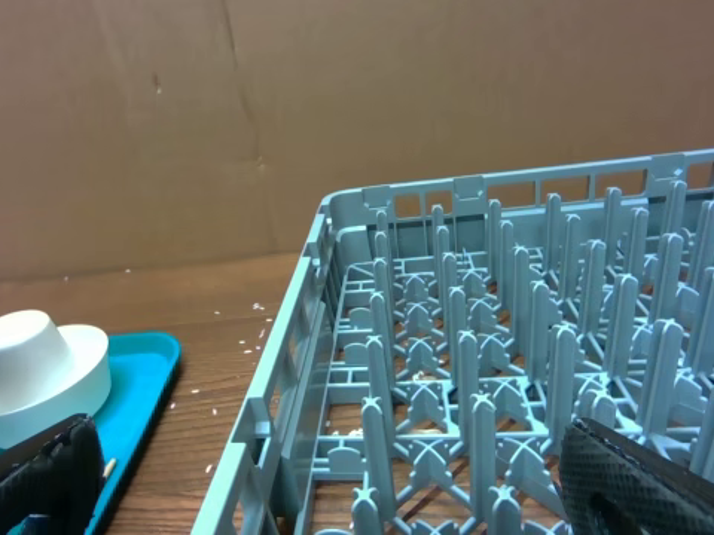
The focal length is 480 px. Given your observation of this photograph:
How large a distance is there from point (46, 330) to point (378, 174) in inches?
15.52

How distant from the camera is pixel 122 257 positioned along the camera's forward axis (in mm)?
660

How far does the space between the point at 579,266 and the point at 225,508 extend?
39.9 centimetres

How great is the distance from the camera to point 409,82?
54.8 centimetres

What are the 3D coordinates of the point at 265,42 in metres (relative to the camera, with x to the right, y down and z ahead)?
(-0.102, -0.251, 0.529)

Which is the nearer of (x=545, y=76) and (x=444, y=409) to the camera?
(x=444, y=409)

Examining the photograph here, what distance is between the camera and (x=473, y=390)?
11.39 inches

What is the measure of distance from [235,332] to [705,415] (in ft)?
1.24

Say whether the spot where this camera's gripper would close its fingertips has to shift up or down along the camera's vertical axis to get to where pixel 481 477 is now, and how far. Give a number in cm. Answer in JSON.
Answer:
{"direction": "down", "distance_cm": 7.3}

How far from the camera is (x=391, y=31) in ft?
1.72

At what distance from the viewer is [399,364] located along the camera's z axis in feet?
1.32

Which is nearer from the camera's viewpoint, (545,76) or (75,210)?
(545,76)

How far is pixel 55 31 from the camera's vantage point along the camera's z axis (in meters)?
0.52

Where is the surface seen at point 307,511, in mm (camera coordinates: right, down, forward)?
(-29, 141, 276)

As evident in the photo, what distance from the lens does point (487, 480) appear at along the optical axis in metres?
0.25

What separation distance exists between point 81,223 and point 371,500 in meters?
0.58

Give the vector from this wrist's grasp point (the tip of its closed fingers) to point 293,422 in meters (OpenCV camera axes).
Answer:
(-0.032, 0.057, 0.187)

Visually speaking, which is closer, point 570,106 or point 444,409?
point 444,409

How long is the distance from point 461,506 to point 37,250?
2.171ft

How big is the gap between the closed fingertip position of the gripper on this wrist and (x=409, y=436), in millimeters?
216

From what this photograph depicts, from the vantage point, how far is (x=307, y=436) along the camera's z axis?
30.4 cm

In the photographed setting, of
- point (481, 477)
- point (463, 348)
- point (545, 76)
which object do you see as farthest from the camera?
point (545, 76)

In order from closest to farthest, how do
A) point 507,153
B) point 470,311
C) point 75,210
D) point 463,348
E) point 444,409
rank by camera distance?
point 463,348 < point 444,409 < point 470,311 < point 507,153 < point 75,210

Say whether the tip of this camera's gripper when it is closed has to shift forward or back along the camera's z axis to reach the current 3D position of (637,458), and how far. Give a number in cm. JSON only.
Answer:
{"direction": "back", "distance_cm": 1.8}

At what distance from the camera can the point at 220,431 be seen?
357 mm

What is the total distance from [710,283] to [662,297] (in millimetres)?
70

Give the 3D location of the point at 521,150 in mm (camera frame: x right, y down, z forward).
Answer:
(194, -139, 582)
